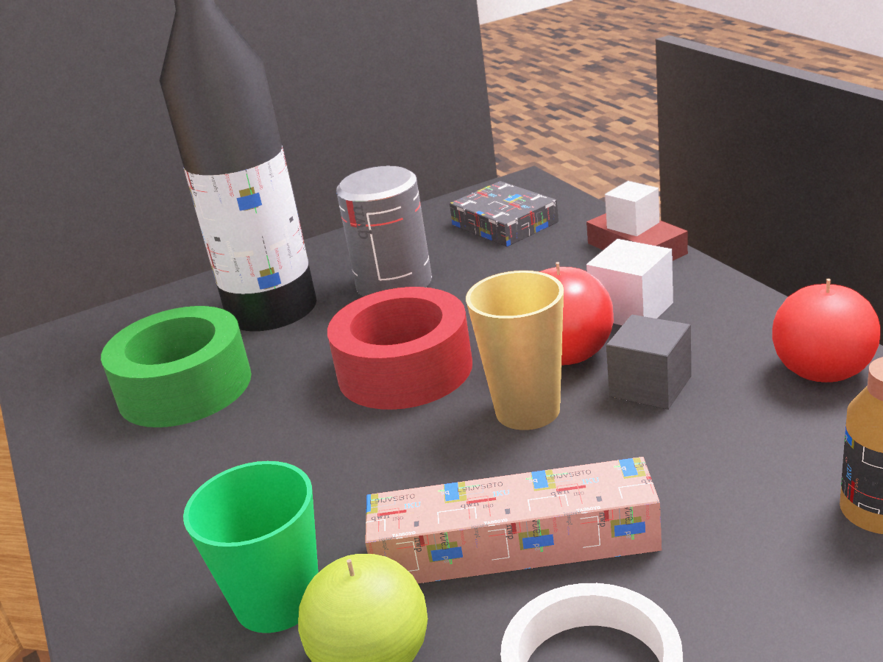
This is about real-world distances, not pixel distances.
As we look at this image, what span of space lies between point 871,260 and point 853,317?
34.7 centimetres

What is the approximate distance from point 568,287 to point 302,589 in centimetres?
31.4

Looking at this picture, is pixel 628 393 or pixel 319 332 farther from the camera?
pixel 319 332

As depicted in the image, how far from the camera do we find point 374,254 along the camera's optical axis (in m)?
0.92

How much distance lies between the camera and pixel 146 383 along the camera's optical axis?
0.79 metres

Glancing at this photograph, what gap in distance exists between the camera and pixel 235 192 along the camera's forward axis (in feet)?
2.83

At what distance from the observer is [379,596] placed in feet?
1.75

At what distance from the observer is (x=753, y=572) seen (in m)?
0.59

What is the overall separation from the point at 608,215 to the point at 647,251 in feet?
0.38

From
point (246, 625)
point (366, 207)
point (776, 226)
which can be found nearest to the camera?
point (246, 625)

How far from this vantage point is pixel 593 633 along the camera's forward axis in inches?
22.45

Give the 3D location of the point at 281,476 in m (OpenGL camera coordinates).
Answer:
(-0.098, -0.089, -0.617)

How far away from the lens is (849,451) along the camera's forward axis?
599 mm

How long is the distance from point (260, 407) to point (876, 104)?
631 mm

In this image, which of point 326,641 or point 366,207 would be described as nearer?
point 326,641

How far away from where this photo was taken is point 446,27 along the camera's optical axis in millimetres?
1207

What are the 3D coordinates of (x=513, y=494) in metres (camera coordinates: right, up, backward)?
(0.045, -0.101, -0.622)
